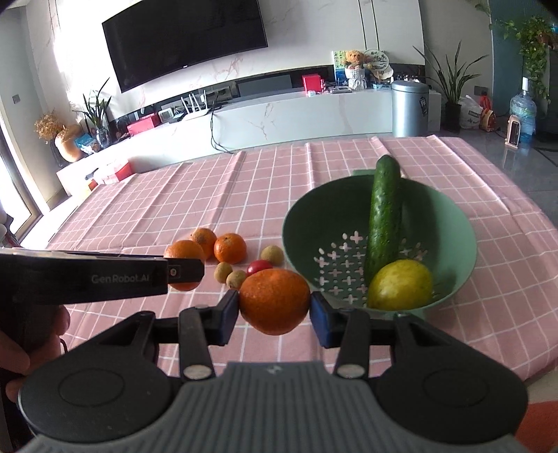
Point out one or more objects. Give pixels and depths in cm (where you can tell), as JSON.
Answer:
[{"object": "green colander", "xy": [453, 223], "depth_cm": 23.3}, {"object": "cherry tomato", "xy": [259, 266]}, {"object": "cucumber", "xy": [382, 216], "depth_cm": 25.9}, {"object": "yellow fruit", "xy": [400, 284], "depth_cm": 19.8}]

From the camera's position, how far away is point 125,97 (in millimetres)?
1698

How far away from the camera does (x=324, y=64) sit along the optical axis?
1.563m

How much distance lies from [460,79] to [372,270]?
214.3 centimetres

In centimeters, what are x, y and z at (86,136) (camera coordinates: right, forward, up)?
(-171.5, 179.7, 89.6)

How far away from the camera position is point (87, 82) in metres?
1.526

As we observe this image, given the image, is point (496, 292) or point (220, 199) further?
point (220, 199)

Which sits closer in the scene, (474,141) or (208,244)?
(208,244)

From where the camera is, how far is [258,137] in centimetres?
171.3

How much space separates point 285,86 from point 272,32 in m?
0.442

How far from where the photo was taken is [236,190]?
19.45 inches

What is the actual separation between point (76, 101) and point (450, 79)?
123.42 inches

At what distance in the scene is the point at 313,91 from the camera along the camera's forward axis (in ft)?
5.184

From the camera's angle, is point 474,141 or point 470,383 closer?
point 470,383

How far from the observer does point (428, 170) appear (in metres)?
0.436

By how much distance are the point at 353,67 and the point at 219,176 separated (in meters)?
1.517

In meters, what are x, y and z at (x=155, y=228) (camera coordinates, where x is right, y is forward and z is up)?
(-0.221, 0.449, 0.012)

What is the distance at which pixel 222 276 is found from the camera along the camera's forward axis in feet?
1.006
